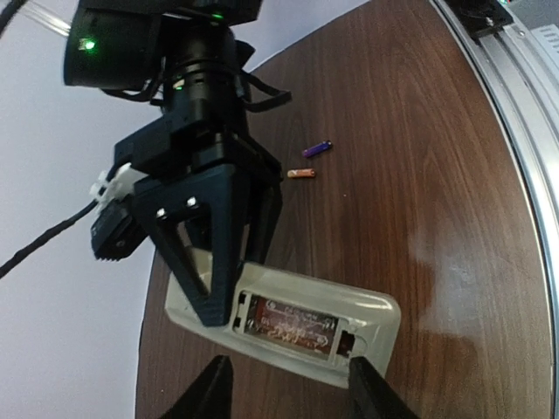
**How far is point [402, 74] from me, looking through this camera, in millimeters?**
The depth of point [402, 74] is 348 mm.

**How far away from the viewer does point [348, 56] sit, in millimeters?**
The estimated depth of point [348, 56] from the camera is 436 mm.

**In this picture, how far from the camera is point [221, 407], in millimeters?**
The estimated depth of point [221, 407] from the camera is 79 mm.

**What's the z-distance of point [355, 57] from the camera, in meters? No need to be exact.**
From where the picture was taken, point [355, 57] is about 0.42 m away.

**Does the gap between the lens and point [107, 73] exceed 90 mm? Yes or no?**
yes

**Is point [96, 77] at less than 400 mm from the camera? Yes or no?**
yes

